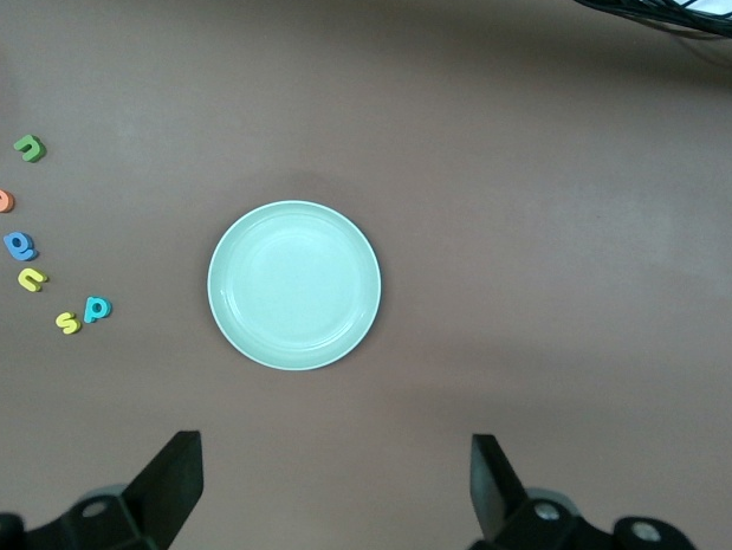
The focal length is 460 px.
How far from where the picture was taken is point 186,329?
1.824 ft

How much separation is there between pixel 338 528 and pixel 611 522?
0.37m

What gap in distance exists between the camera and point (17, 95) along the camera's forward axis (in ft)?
1.71

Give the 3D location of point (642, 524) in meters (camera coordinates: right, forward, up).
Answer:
(0.059, 0.096, -0.054)

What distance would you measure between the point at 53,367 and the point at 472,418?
0.52 meters

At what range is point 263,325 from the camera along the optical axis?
0.55 meters

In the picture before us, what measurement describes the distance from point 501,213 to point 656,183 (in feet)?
0.66

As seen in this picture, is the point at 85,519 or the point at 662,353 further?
the point at 662,353

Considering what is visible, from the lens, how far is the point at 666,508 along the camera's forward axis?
60.7cm

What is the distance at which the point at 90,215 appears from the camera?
0.54 m

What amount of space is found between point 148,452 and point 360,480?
26.8 cm

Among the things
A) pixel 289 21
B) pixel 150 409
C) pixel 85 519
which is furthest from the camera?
pixel 150 409

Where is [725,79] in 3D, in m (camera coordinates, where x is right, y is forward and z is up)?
(0.442, 0.555, 0.240)

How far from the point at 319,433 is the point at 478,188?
1.188ft

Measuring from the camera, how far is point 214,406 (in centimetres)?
56.7

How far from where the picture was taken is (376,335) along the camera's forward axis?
0.57m

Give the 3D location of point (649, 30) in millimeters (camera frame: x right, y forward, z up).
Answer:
(343, 545, 296)

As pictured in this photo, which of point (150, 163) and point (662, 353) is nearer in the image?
point (150, 163)

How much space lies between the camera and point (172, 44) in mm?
522

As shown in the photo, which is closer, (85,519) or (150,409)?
(85,519)

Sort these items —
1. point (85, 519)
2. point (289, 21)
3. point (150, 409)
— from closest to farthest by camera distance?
point (85, 519), point (289, 21), point (150, 409)

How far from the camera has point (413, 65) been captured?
53.7cm

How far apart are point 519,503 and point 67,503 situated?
2.159 feet
